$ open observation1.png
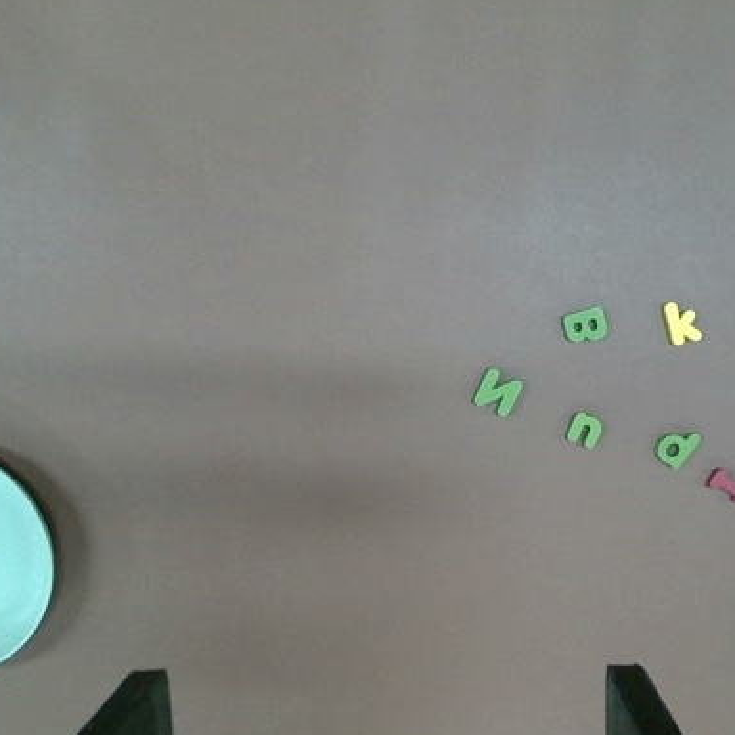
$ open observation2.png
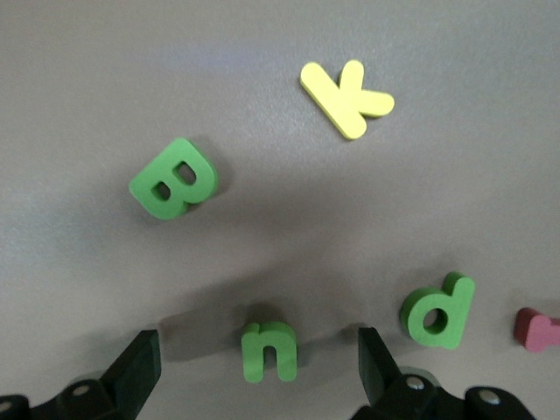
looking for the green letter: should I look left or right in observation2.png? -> left
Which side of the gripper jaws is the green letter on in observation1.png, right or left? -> right
